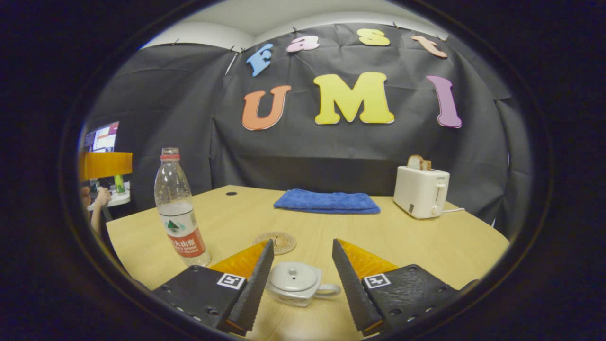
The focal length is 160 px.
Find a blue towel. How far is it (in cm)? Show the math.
Position in the image: (299, 200)
Endpoints: (278, 199), (377, 205)
Size in the image = sqrt((377 - 278)**2 + (205 - 199)**2) = 99 px
True size ~ 36.5 cm
Depth = focal length * true size / size in the image = 160 * 36.5 / 99 = 59.0 cm
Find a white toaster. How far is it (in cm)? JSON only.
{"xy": [422, 185], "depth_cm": 35.5}
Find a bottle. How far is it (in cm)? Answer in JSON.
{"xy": [171, 187], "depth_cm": 16.1}
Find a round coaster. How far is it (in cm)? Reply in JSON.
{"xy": [285, 243], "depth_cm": 31.1}
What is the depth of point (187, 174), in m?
0.761
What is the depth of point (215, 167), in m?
0.879
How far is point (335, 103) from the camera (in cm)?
61.6
